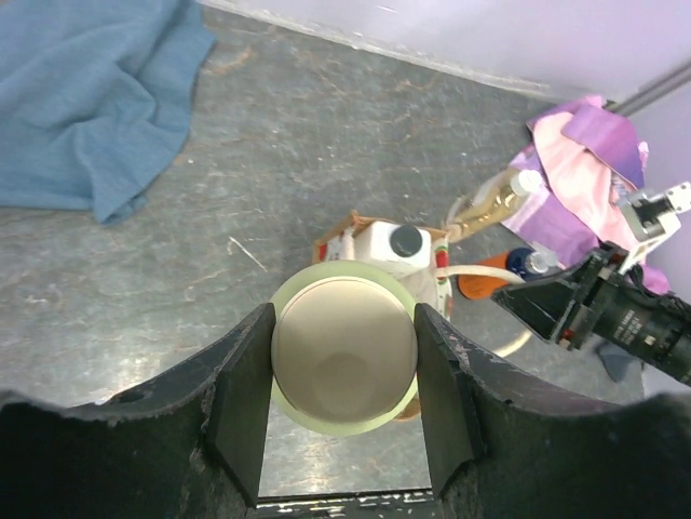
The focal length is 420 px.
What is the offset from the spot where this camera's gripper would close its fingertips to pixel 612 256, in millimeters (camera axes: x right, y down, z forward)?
(235, -21, 224)

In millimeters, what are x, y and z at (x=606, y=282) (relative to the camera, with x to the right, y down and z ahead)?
(221, 21, 363)

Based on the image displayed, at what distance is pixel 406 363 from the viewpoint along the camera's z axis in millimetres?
129

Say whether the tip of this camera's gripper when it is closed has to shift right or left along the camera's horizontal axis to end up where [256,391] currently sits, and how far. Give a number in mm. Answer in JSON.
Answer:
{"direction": "left", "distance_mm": 24}

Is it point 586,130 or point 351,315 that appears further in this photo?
point 586,130

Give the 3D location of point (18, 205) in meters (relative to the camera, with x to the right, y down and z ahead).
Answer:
(-0.394, -0.062, 0.491)

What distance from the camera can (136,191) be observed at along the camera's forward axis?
1.763 feet

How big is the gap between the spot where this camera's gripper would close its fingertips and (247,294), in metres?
0.451

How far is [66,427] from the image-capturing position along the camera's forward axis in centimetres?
4.2

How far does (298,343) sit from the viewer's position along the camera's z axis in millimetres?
127

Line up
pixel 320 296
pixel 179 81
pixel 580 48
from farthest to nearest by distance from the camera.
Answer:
pixel 580 48 > pixel 179 81 > pixel 320 296

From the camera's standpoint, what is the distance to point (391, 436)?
1.960 feet

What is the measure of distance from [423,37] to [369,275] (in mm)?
709

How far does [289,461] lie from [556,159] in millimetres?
693

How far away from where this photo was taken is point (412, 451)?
602 mm

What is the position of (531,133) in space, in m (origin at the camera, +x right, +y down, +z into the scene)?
(0.342, -0.239, 0.799)

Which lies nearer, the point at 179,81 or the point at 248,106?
the point at 179,81

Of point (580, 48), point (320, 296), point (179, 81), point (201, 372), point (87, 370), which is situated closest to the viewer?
point (201, 372)

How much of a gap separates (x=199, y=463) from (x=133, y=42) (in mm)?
601

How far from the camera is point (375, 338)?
0.423 feet

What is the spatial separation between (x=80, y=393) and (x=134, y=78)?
0.399 metres

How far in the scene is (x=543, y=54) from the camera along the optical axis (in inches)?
30.10

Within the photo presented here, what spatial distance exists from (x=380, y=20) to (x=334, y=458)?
2.218 feet

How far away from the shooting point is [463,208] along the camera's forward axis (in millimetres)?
641

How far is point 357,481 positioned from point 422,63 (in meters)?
0.696

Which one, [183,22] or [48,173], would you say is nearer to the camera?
[48,173]

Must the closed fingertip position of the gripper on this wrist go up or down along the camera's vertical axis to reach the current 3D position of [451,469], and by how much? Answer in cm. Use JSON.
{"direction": "down", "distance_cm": 3.1}
